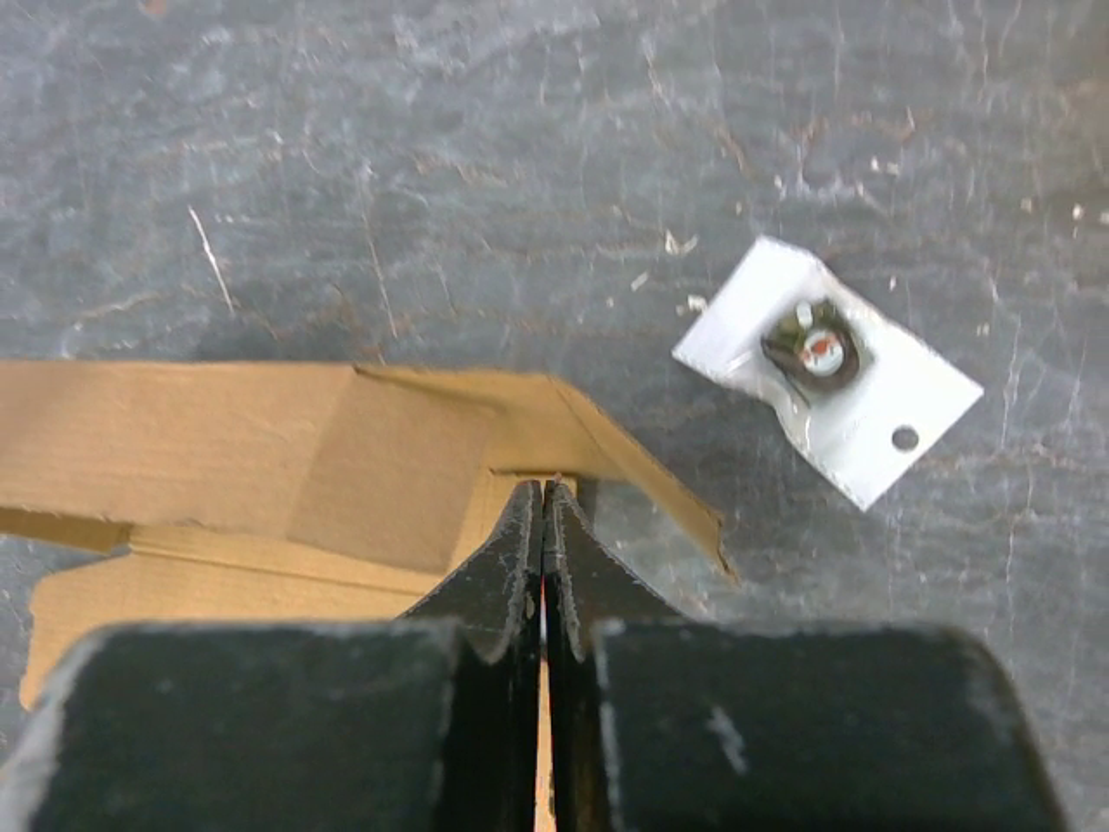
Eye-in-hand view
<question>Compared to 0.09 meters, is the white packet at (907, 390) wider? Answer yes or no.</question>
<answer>No</answer>
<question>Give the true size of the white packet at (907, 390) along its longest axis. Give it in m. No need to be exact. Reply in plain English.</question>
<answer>It's 0.08 meters long.</answer>
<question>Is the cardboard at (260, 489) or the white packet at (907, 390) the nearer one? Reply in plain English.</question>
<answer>The cardboard is closest.</answer>
